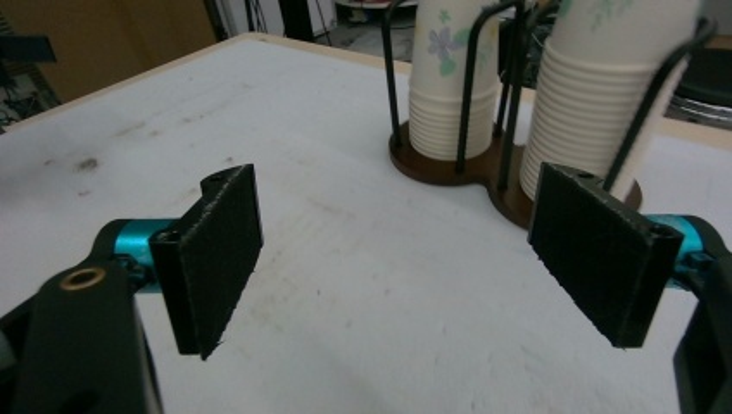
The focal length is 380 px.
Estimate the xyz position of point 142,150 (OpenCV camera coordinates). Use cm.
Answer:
(-24.0, -6.0, 40.0)

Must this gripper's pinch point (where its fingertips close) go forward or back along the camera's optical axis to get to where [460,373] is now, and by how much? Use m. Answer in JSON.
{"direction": "forward", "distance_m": 0.085}

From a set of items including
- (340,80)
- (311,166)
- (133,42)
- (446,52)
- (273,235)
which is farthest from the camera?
(133,42)

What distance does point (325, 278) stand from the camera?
0.25 metres

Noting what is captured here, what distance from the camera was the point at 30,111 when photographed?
5.761ft

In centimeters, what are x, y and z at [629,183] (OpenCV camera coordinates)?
(17.5, -1.5, 24.8)

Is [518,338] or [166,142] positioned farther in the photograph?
[166,142]

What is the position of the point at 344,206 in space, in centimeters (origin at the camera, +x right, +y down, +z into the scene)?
(-1.7, 0.0, 30.4)

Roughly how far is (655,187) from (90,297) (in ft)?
1.15

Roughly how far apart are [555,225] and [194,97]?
502mm

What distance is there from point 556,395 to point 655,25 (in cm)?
18.6

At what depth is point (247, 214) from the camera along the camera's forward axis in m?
0.10

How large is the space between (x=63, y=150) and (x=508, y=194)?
46.9 cm

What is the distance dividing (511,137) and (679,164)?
162 millimetres

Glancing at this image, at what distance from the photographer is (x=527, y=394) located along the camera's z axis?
186mm

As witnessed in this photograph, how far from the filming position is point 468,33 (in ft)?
0.83

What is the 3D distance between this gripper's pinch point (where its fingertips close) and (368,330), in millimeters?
127

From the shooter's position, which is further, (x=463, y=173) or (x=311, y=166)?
(x=311, y=166)

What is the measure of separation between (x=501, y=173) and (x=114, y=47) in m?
1.85

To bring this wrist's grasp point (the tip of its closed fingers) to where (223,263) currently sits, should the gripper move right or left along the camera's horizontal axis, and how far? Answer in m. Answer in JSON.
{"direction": "left", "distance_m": 0.041}

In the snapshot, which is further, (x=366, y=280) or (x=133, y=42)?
(x=133, y=42)

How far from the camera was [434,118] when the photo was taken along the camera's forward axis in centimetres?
29.6

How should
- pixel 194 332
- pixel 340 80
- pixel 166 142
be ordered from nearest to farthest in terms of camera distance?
1. pixel 194 332
2. pixel 166 142
3. pixel 340 80

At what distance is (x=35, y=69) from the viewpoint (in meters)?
1.85

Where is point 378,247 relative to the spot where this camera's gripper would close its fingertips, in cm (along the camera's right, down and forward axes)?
(0.1, 2.3, 15.5)

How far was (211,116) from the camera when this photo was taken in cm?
44.5

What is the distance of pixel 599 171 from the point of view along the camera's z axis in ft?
0.76
